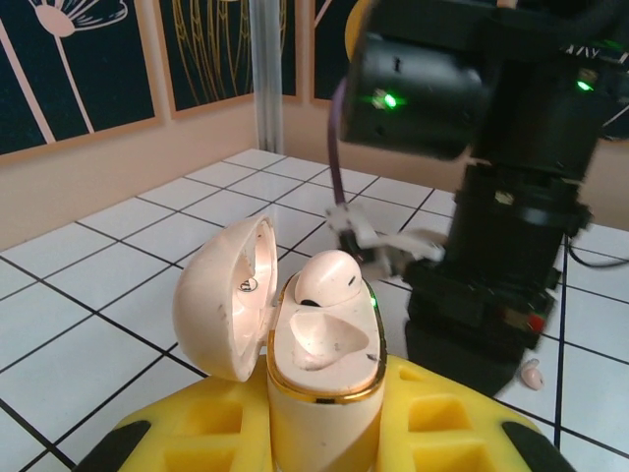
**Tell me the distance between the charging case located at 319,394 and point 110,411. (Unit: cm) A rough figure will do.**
29

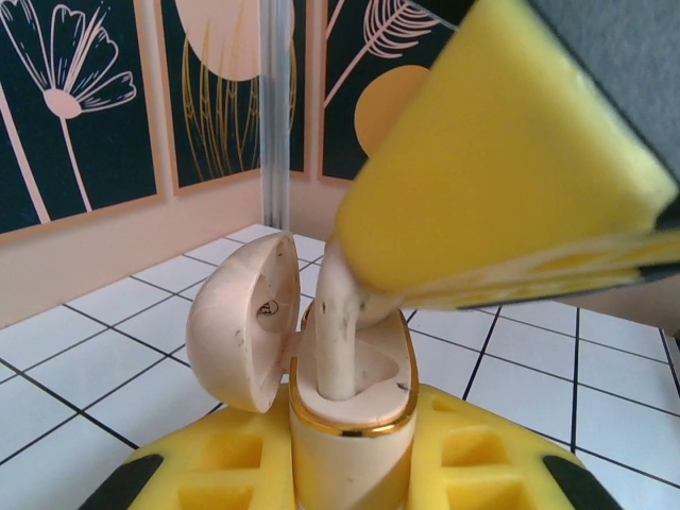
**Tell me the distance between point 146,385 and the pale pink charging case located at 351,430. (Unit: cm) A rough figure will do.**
42

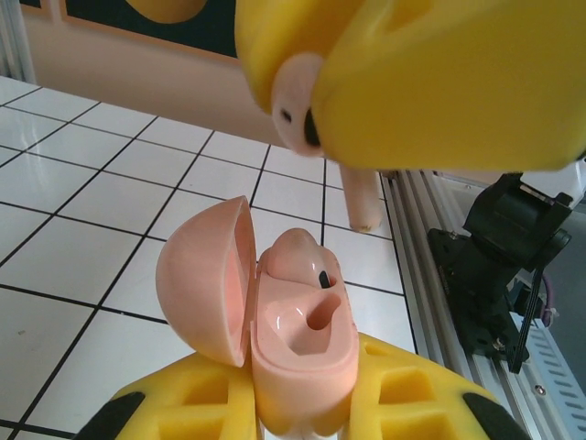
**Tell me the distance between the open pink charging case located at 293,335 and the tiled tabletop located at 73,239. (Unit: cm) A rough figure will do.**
37

